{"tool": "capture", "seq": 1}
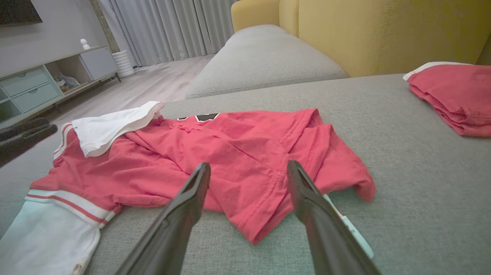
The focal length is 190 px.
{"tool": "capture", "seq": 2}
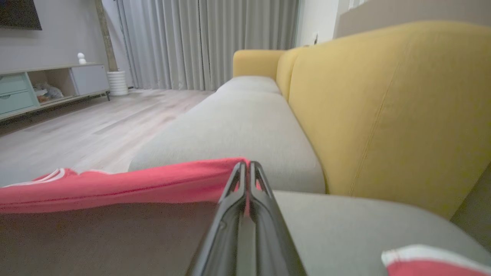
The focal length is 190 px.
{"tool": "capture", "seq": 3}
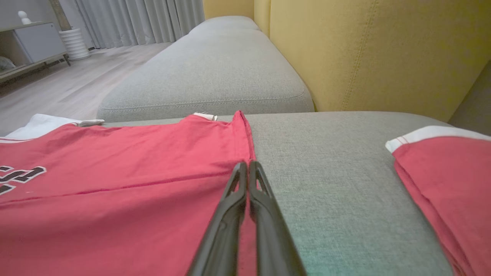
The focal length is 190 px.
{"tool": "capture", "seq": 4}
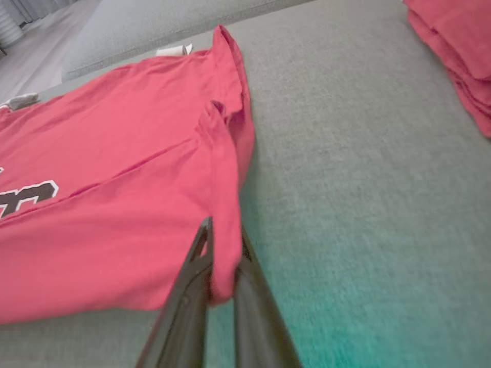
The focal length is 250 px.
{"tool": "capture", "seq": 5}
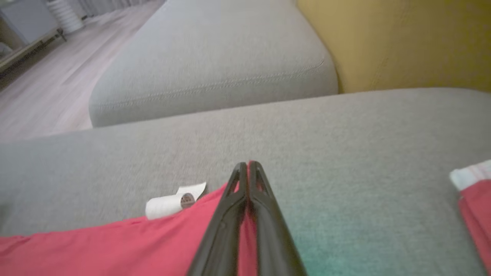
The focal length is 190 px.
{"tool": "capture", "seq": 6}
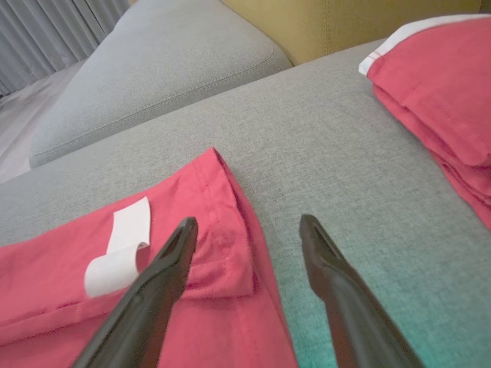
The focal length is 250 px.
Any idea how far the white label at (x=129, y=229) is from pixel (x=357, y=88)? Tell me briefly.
It's about 209 millimetres.
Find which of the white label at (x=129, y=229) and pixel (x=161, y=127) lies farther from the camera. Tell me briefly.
Pixel (x=161, y=127) is more distant.
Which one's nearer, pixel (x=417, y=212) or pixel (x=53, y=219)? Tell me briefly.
Pixel (x=417, y=212) sits closer.
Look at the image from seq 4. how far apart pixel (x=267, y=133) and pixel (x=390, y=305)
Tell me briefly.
The distance is about 111 millimetres.
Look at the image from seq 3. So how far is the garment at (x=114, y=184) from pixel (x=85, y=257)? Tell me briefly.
Around 60 millimetres, point to point.
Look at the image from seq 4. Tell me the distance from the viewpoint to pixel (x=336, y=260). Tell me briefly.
That's 114 millimetres.
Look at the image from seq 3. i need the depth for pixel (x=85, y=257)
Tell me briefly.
Approximately 119 millimetres.
